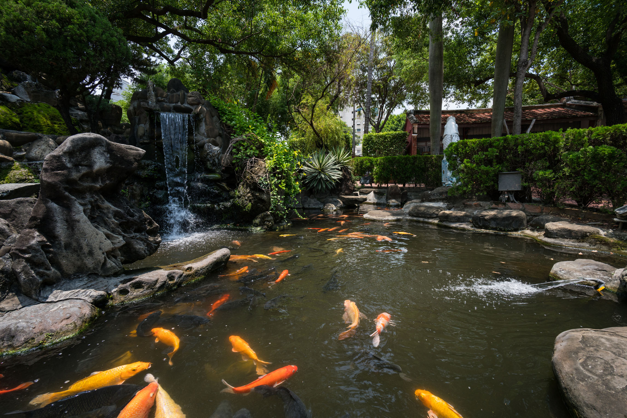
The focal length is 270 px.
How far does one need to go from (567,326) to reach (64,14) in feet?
41.2

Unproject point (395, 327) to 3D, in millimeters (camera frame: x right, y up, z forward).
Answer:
(982, -1413, 3260)

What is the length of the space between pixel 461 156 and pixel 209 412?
421 inches

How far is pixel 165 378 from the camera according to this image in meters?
2.47

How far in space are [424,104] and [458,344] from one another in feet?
96.8

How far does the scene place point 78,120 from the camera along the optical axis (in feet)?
38.6

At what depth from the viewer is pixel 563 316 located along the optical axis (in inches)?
132

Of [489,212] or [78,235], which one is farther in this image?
[489,212]

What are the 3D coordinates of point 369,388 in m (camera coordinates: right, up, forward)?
(0.49, -1.58, 2.40)

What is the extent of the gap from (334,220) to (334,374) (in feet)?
26.9

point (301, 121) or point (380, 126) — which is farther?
point (380, 126)

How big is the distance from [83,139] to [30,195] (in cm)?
150

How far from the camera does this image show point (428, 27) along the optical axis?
13.9m

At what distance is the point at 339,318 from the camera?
3453 millimetres

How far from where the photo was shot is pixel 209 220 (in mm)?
9039

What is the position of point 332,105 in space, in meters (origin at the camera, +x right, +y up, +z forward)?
(1.50, 8.21, 21.70)

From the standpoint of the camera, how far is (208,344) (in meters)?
2.97

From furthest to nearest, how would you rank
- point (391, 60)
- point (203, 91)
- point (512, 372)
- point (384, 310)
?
1. point (391, 60)
2. point (203, 91)
3. point (384, 310)
4. point (512, 372)

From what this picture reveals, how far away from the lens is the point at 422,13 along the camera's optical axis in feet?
34.3

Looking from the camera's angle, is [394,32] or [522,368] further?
[394,32]

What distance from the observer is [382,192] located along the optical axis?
1558cm

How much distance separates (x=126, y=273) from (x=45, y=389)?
222cm

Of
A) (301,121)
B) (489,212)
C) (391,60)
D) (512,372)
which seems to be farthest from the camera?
(391,60)
